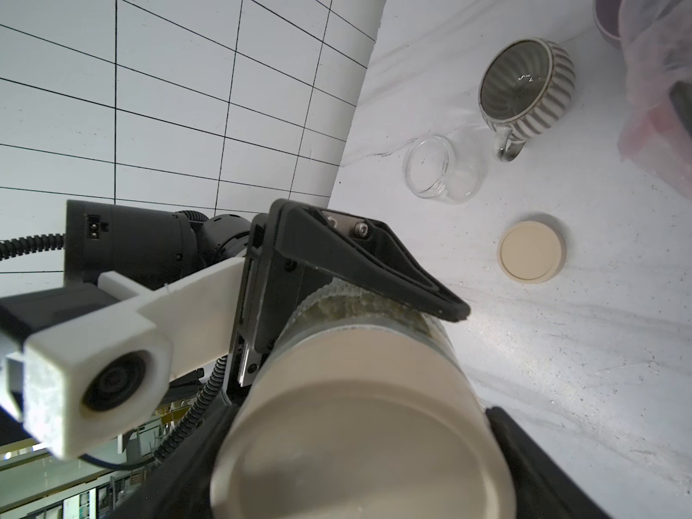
Determine whether the ribbed mug near (524, 88) or the surface at (429, 66) is closer to the camera.
(A) the ribbed mug near (524, 88)
(B) the surface at (429, 66)
(A) the ribbed mug near (524, 88)
Now find how far the surface at (429, 66) is from the ribbed mug near (524, 88).
(A) 2.3 cm
(B) 20.8 cm
(C) 4.8 cm
(D) 10.0 cm
(B) 20.8 cm
Of the surface at (238, 389) and the surface at (243, 430), which sits deeper in the scene?
(A) the surface at (243, 430)
(B) the surface at (238, 389)
(B) the surface at (238, 389)
For this image, determine the depth of the surface at (574, 84).
(A) 6.8 cm
(B) 71.8 cm
(C) 32.7 cm
(D) 14.9 cm
(C) 32.7 cm
Relative to the camera, is the surface at (338, 181) farther off than the surface at (552, 242)?
(A) No
(B) Yes
(B) Yes
please estimate depth for the surface at (620, 207)
(A) 6.7 cm
(B) 11.3 cm
(C) 18.9 cm
(D) 31.8 cm
(D) 31.8 cm
how far is it the surface at (338, 181) to the surface at (620, 207)
(A) 359.1 cm
(B) 55.3 cm
(C) 192.5 cm
(D) 103.2 cm
(B) 55.3 cm
